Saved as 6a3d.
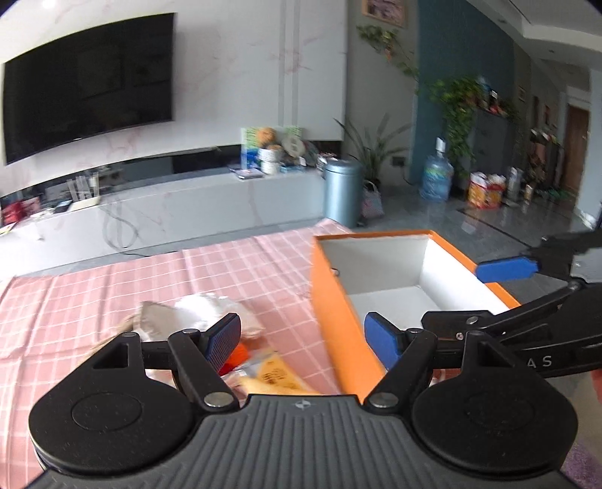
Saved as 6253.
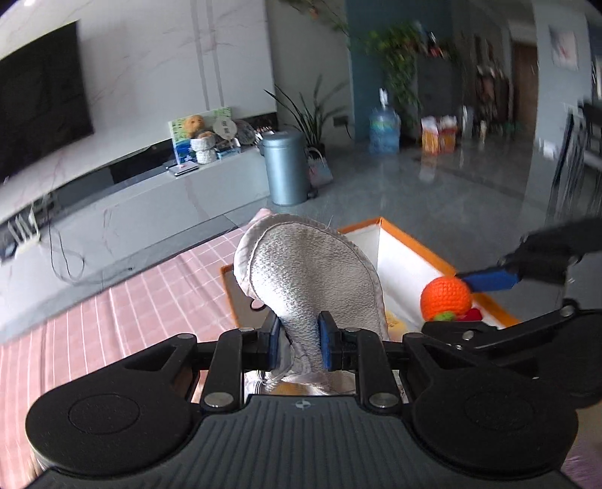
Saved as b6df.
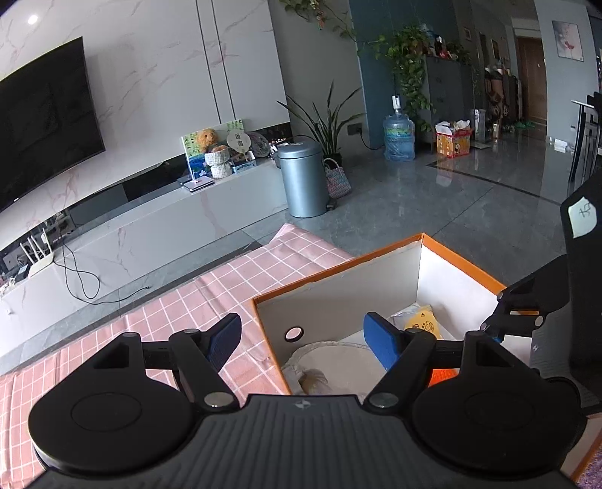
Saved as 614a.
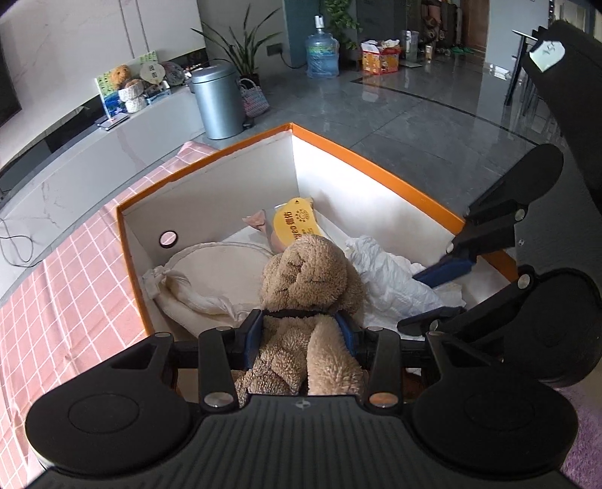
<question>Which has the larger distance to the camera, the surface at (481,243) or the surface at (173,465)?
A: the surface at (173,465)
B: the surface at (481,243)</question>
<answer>B</answer>
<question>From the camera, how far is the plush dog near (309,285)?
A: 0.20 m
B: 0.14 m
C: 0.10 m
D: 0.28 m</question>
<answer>B</answer>
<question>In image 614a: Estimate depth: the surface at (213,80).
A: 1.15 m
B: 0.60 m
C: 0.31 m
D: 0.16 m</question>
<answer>A</answer>
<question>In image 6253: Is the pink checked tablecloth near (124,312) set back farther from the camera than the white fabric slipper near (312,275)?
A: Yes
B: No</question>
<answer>A</answer>
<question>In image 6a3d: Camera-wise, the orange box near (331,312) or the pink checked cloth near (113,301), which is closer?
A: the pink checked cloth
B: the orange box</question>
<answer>B</answer>
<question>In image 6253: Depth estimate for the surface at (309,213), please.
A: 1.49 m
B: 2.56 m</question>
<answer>A</answer>
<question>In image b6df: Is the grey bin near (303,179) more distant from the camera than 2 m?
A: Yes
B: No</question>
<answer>B</answer>
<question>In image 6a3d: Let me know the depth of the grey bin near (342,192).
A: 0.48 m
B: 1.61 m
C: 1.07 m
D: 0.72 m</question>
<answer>B</answer>
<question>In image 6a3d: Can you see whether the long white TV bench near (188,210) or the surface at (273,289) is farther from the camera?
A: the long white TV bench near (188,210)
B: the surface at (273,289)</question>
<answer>A</answer>
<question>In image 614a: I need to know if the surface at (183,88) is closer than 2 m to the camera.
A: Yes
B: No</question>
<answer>A</answer>
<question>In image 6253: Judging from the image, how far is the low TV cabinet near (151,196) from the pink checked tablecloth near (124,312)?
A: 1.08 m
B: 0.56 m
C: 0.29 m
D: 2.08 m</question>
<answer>A</answer>
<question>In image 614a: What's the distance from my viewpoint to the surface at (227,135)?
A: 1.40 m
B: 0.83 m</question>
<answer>A</answer>
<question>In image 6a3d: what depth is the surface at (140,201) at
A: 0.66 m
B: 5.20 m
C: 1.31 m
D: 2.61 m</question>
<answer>C</answer>
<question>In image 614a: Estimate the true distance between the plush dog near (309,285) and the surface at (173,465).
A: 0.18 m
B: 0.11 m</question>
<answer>B</answer>
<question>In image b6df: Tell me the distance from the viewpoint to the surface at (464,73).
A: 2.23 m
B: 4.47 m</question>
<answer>A</answer>
